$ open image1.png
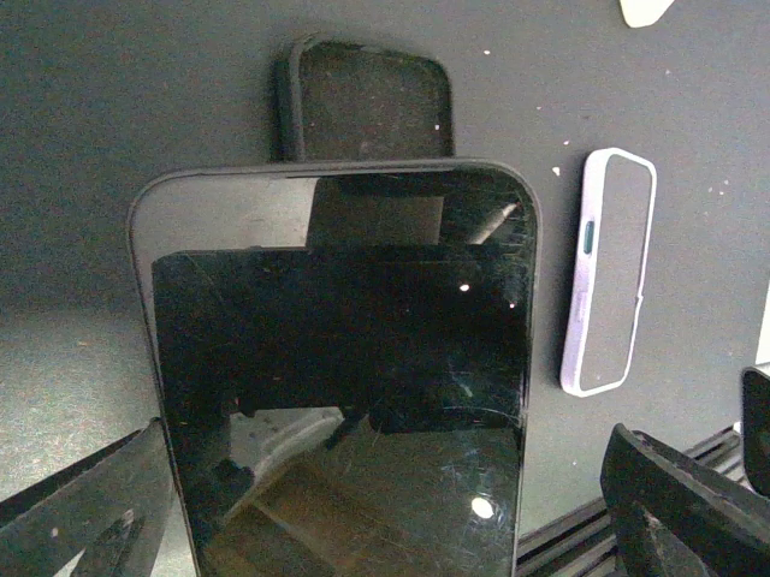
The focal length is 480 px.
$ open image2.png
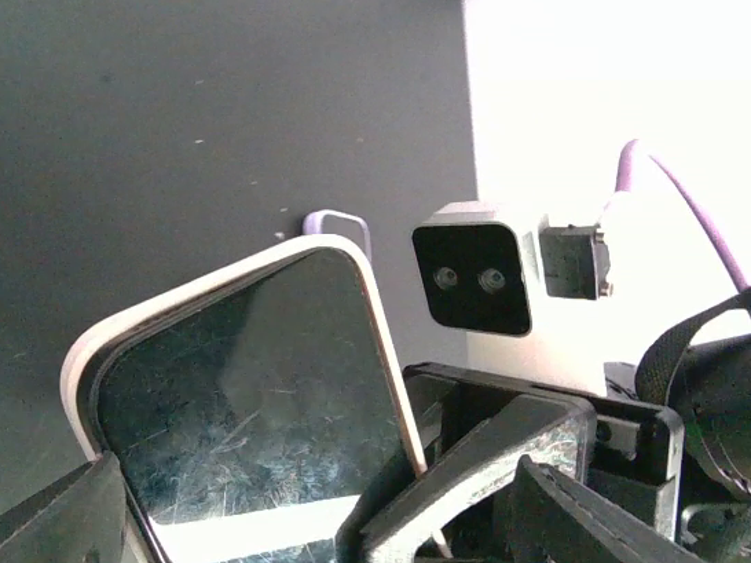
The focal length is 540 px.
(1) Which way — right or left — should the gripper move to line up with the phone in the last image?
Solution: left
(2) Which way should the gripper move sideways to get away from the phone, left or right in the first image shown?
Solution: left
